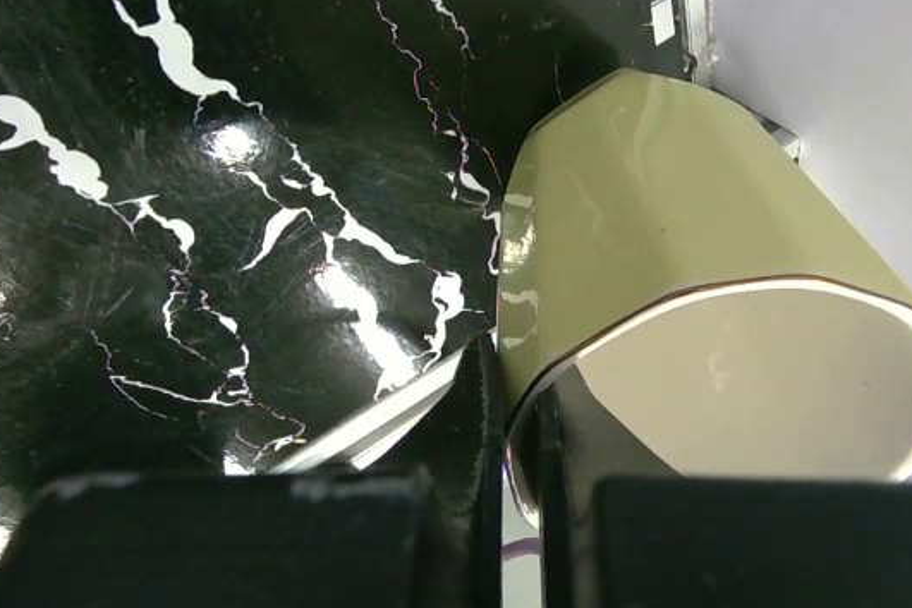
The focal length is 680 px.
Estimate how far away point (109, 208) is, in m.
0.155
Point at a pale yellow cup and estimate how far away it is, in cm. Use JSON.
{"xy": [679, 263], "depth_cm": 11.5}
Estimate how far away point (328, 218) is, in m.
0.186
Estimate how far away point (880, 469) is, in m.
0.144
